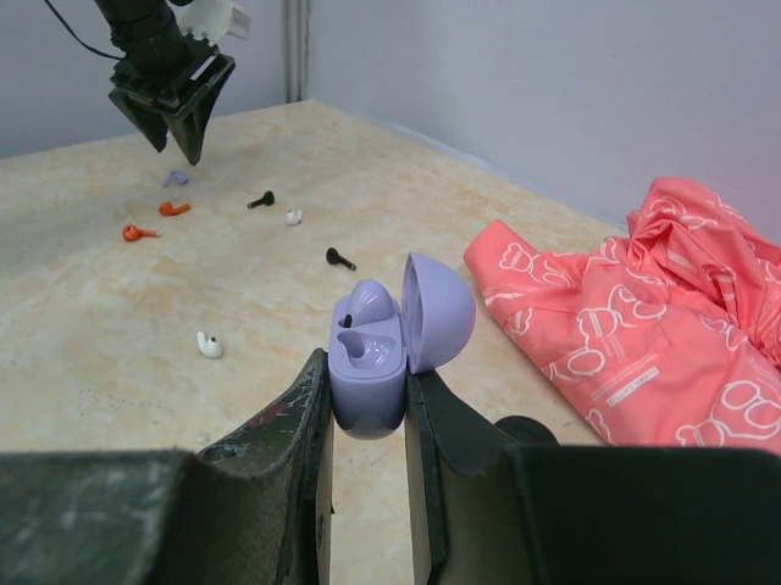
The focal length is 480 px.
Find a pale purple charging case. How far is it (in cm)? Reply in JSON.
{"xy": [419, 335], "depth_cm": 12.3}
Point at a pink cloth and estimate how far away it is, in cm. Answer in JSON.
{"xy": [652, 329], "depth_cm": 32.9}
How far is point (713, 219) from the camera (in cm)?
38.7
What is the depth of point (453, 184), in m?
0.66
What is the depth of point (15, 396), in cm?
31.7
